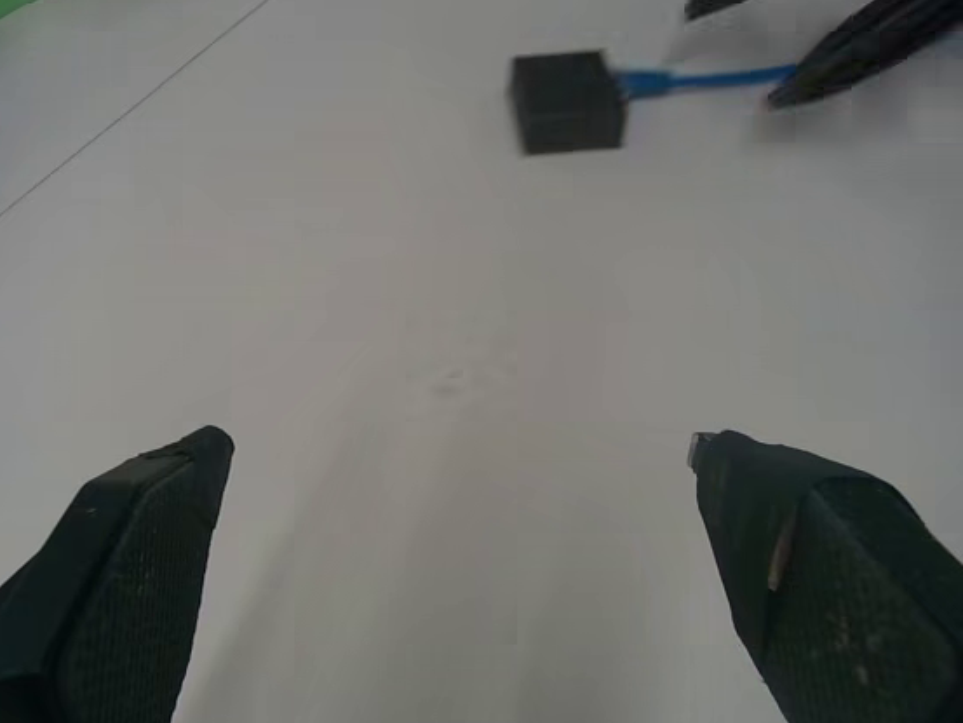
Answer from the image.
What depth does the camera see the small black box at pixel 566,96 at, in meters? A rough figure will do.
The small black box at pixel 566,96 appears at a camera distance of 0.30 m.
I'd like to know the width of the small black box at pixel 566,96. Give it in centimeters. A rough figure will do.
The estimated width of the small black box at pixel 566,96 is 5 cm.
